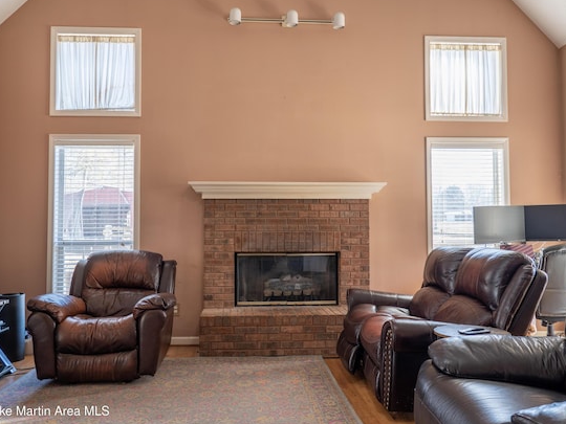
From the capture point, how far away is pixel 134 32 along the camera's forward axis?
15.8 ft

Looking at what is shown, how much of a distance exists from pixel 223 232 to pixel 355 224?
54.5 inches

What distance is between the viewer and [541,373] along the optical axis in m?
2.17

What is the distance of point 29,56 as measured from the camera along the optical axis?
15.5 ft

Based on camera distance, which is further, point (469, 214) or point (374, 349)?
point (469, 214)

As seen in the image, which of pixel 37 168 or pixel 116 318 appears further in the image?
pixel 37 168

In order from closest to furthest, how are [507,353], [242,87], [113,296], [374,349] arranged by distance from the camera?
[507,353], [374,349], [113,296], [242,87]

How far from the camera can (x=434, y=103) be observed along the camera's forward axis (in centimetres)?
507

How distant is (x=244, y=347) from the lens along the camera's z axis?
4.29m

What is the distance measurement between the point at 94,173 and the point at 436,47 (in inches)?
155

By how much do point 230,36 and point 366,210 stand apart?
7.74 ft

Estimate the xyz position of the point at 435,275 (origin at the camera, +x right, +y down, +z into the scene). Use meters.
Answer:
(1.24, 0.52, 3.74)

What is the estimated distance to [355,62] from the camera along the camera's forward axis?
4.98 m

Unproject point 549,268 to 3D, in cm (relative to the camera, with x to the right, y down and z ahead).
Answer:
(239, 51, 413)

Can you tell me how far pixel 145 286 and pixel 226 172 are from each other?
1456 millimetres

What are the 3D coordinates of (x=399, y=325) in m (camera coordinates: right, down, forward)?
(0.72, 0.70, 2.84)

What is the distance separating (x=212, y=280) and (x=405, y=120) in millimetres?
2679

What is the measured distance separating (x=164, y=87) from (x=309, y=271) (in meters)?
2.49

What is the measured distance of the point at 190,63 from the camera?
4844 mm

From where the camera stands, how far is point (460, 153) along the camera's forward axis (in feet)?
16.7

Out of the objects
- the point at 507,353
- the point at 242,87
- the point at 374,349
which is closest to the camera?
the point at 507,353

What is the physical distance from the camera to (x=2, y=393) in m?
3.36

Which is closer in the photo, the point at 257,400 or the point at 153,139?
the point at 257,400
